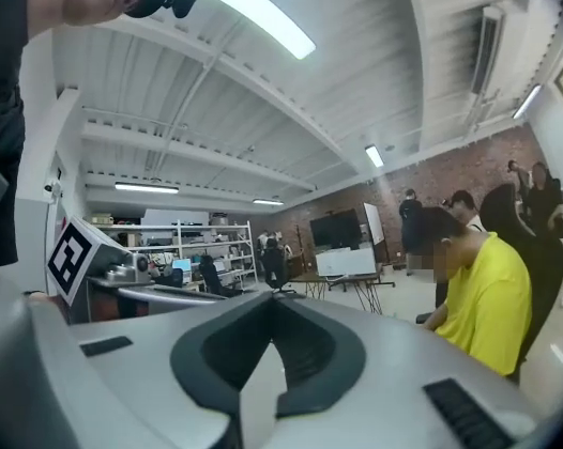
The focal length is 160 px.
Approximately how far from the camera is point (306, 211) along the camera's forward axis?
5.291m

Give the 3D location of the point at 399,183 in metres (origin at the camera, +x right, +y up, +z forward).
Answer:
(3.009, 0.989, 3.537)

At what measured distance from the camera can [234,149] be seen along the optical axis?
2.590 metres

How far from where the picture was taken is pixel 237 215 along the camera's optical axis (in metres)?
4.951

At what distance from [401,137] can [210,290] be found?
15.881 feet

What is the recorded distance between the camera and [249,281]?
4.484 metres

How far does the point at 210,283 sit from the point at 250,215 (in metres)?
3.106

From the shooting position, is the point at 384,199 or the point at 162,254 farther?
the point at 384,199

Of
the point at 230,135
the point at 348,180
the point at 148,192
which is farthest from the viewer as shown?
the point at 348,180

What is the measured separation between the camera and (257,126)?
2133mm

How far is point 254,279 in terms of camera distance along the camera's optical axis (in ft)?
14.971

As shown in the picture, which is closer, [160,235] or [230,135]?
[230,135]

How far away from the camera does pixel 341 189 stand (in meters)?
4.561

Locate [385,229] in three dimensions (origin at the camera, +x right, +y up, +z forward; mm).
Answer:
(2683, -156, 3805)

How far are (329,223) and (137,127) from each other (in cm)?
425.3

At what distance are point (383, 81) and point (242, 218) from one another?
473.1 centimetres

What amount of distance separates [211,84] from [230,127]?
757mm

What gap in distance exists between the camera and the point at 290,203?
213.63 inches

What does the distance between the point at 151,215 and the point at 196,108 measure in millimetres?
3480

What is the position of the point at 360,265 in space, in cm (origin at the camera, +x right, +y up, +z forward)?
(78.3, -41.6, 152.4)

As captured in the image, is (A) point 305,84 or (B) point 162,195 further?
(B) point 162,195

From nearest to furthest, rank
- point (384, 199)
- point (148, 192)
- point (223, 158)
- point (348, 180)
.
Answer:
point (223, 158) < point (148, 192) < point (384, 199) < point (348, 180)

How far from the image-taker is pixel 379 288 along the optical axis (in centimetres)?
273.7
